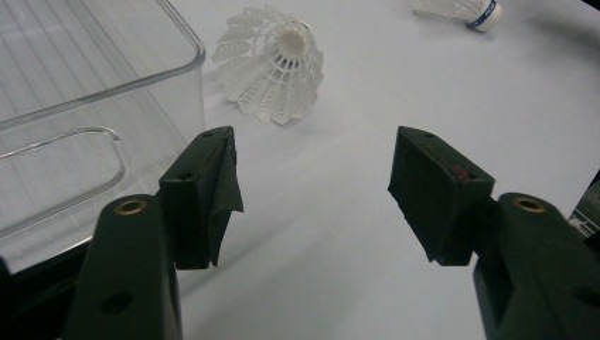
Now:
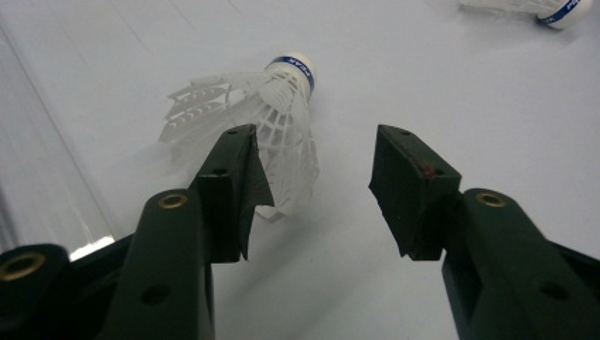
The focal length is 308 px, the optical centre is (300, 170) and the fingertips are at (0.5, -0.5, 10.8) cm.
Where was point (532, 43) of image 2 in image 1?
[466, 39]
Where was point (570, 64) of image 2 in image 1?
[494, 57]
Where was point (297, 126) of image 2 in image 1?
[302, 68]
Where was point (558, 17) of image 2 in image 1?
[480, 21]
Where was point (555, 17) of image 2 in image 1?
[479, 22]
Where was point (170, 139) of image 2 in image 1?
[217, 61]
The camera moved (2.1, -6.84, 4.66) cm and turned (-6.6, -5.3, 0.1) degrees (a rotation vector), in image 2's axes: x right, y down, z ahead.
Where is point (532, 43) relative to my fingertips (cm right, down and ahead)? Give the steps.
In image 1: (466, 39)
Lens distortion: small
Without the rotation = (466, 39) rotated by (6.6, 5.3, -0.1) degrees = (516, -15)
Shift in y = -15 - 43 = -58 px
Pixels from centre = -15 - 170 = -185 px
Depth = (focal length × move down - pixels from centre × move ahead) / shift = (308 × (-6.84) - (-185) × 4.66) / (-58) = (-2106.72 - (-862.1)) / (-58) = -1244.62 / (-58) = 21.5 cm
Right of the camera ≈ 16.4 cm
Down from the camera ≈ -9.0 cm
Offset = (right, down, depth) - fingertips = (16.4, -9.0, 21.5) - (0.5, -0.5, 10.8) = (15.9, -8.5, 10.7) cm
Between the fingers? no
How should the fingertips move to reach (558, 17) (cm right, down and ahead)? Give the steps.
In image 1: (480, 21)
Lens distortion: small
Without the rotation = (480, 21) rotated by (6.6, 5.3, -0.1) degrees = (535, -38)
Shift in y = -38 - 17 = -55 px
Pixels from centre = -38 - 170 = -208 px
Depth = (focal length × move down - pixels from centre × move ahead) / shift = (308 × (-6.84) - (-208) × 4.66) / (-55) = (-2106.72 - (-969.28)) / (-55) = -1137.44 / (-55) = 20.7 cm
Right of the camera ≈ 17.5 cm
Down from the camera ≈ -10.4 cm
Offset = (right, down, depth) - fingertips = (17.5, -10.4, 20.7) - (0.5, -0.5, 10.8) = (17.0, -9.9, 9.9) cm
Between the fingers? no
